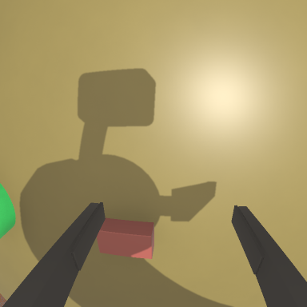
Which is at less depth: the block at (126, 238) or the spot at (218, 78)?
the spot at (218, 78)
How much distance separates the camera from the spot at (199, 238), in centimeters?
15.5 cm
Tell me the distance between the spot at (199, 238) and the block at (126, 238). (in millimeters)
61 mm
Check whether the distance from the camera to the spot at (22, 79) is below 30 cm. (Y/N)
Y
